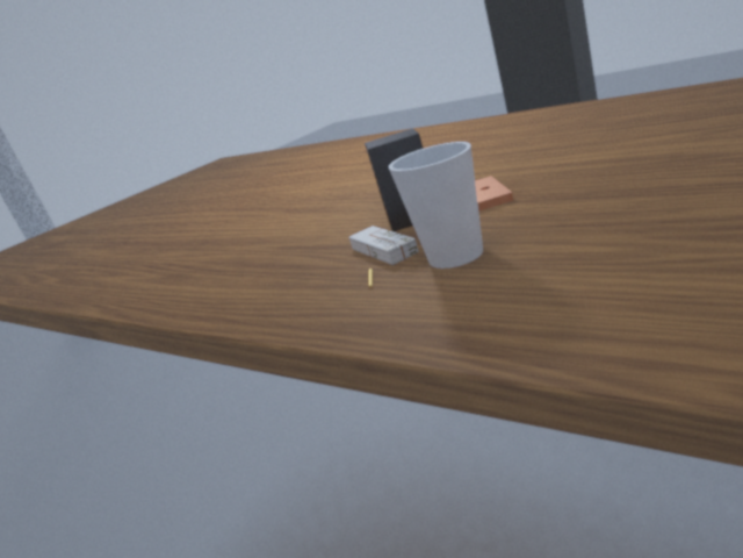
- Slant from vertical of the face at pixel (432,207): 7°
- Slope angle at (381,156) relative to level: 90°
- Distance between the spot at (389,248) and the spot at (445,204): 8.7 cm
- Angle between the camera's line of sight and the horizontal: 22°
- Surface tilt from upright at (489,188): 88°
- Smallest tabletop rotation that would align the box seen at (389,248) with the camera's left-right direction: 62°
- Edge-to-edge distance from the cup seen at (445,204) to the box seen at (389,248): 1.9 cm
